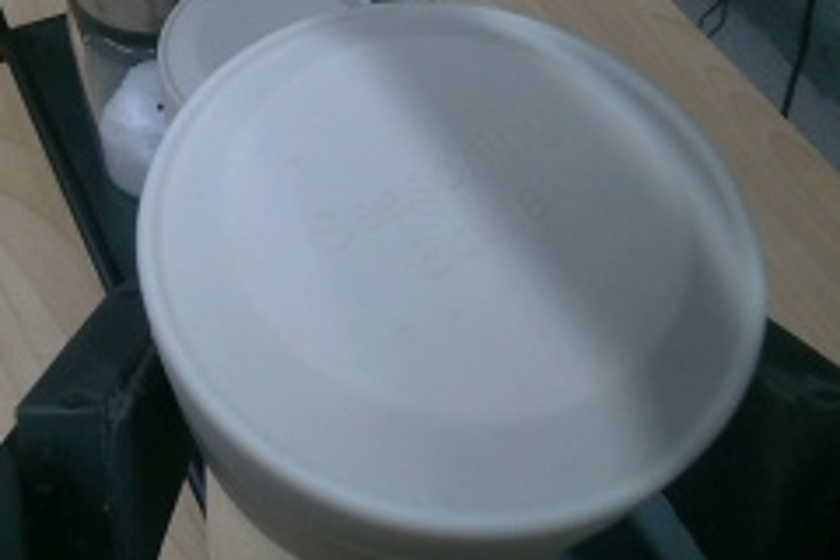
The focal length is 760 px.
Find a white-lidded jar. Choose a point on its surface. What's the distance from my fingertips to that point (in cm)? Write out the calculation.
Where the fingertips would meet: pixel (398, 311), depth ≈ 11.2 cm
White-lidded jar: pixel (449, 264), depth ≈ 6.9 cm
Forward = object depth − fingertip depth = 6.9 − 11.2 = -4.3 cm
Right of the fingertips ≈ 0.1 cm
Down from the fingertips ≈ -0.7 cm
Straight-line distance = √(forward² + right² + down²) = √((-4.3)² + 0.1² + (-0.7)²) = 4.4 cm
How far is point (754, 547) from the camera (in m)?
0.074
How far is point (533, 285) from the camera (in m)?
0.068
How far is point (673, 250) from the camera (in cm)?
7.1
